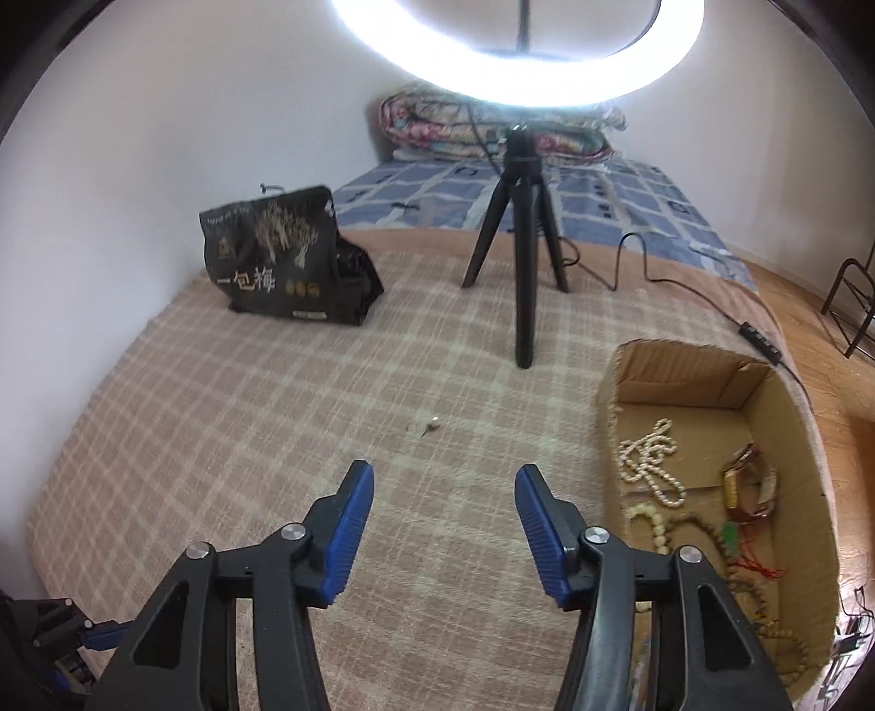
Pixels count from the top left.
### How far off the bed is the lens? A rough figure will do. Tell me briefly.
It's 210 mm up.

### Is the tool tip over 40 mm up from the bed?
Yes.

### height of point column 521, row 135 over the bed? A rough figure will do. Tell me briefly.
Its height is 179 mm.

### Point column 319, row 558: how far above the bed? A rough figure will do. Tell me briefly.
It's 135 mm up.

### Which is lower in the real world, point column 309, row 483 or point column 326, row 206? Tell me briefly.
It's point column 309, row 483.

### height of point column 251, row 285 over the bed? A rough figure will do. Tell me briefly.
It's 43 mm up.

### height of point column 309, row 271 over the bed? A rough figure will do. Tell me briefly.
Its height is 66 mm.

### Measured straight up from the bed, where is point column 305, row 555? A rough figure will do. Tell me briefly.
Its height is 134 mm.

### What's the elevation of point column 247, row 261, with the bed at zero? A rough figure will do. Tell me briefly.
It's 75 mm up.

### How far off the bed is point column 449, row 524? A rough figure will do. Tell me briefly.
Its height is 0 mm.

